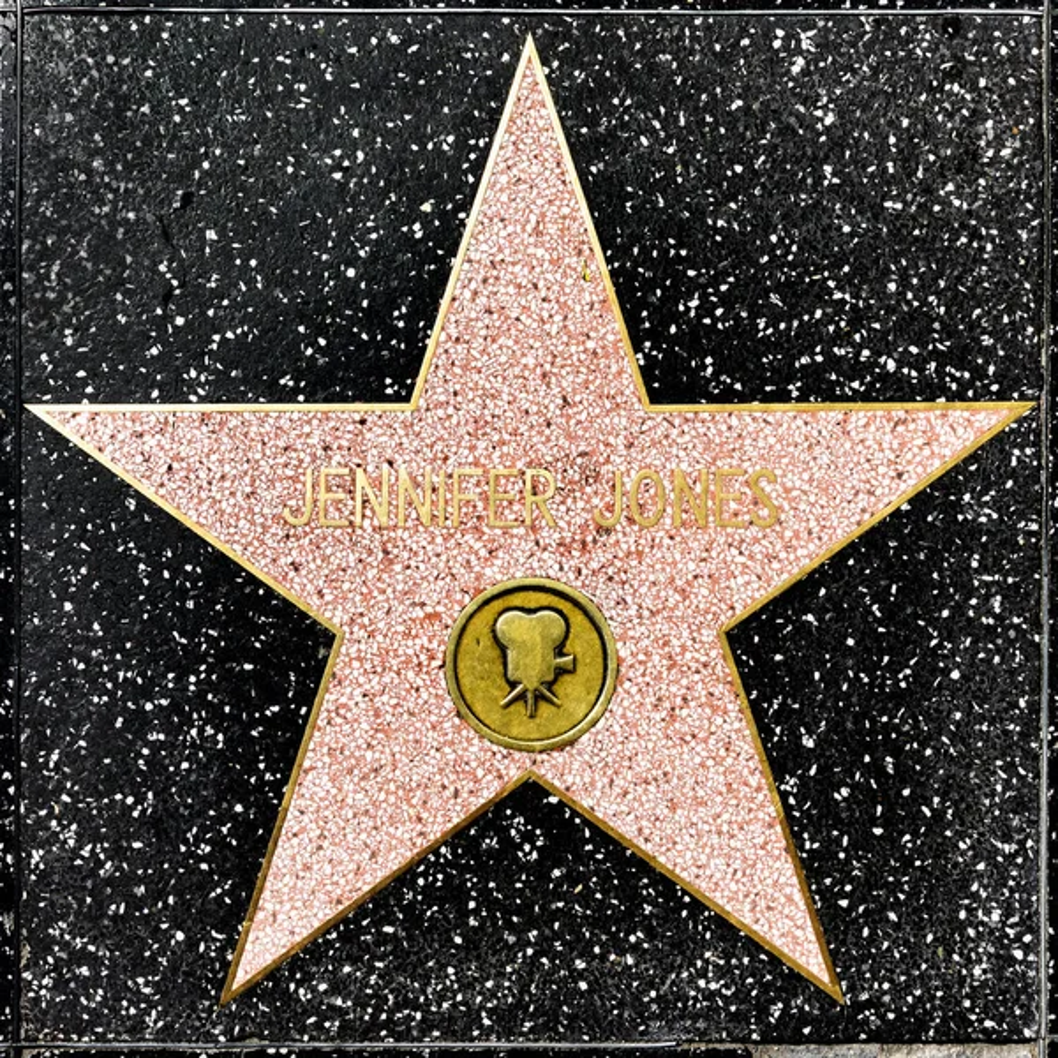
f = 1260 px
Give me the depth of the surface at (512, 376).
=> approx. 1121mm
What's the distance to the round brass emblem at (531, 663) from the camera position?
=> approx. 1113mm
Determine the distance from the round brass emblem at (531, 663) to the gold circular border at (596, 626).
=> approx. 67mm
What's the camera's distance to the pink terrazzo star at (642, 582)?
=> approx. 1125mm
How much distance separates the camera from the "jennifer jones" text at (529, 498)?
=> approx. 1129mm
